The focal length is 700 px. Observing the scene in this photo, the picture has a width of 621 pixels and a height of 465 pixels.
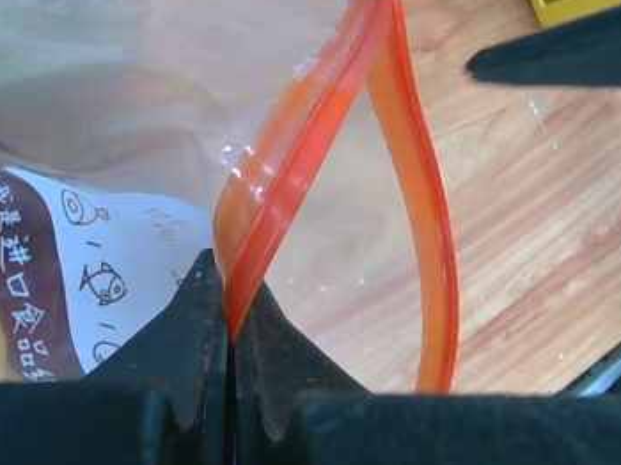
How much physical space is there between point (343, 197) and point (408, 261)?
61 mm

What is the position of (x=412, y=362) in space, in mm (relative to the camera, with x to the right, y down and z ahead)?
(63, 81, 452)

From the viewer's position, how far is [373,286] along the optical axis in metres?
0.44

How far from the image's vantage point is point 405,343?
0.45 meters

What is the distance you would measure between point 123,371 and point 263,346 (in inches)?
0.78

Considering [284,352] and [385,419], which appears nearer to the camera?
[385,419]

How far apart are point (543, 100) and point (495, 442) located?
0.52 metres

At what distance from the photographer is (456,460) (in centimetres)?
3.4

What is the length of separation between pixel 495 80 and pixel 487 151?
1.065ft

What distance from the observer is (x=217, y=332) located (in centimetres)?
10.0

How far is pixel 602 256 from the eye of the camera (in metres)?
0.53

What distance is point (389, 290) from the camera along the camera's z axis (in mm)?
449

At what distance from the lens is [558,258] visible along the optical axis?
512mm

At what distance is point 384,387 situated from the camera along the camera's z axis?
1.450 feet

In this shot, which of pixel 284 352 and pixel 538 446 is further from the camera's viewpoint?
pixel 284 352

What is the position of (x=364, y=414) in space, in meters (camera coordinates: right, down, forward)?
(0.003, 0.009, 0.035)

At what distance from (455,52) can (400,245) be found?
14.4 cm

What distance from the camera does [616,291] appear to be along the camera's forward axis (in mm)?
533

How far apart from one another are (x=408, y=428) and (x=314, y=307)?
0.39 metres

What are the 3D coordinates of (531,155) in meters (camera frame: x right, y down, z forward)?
(0.156, -0.056, 0.509)
